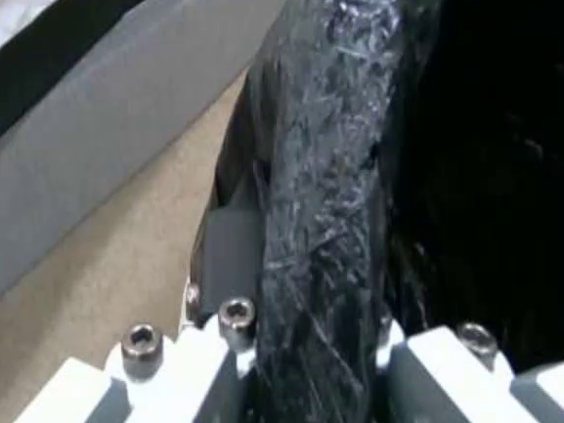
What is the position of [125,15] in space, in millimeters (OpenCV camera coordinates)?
(-222, -210, 659)

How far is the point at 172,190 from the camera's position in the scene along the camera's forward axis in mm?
734

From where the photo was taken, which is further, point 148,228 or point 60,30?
point 148,228

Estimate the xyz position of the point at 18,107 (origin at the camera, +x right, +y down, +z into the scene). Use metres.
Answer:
(-0.306, -0.090, 0.525)

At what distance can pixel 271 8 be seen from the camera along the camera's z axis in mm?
930

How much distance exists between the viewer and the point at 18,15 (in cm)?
44.0

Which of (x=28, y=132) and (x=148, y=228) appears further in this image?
(x=148, y=228)

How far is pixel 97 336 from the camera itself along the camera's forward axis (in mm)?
588

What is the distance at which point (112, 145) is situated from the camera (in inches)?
26.92

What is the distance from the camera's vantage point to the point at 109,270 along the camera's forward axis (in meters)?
0.645

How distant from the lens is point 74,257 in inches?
25.69

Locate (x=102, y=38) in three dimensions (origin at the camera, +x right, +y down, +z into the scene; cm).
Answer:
(-24.5, -17.8, 62.9)

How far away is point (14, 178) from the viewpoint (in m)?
0.556

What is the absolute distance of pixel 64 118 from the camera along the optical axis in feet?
1.948

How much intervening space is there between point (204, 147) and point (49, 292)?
0.996ft

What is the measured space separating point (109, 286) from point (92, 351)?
7.8 cm

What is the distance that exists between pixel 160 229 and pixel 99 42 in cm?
21.4

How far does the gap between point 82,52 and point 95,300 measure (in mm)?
247

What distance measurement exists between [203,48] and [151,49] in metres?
0.121

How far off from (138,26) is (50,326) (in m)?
0.333
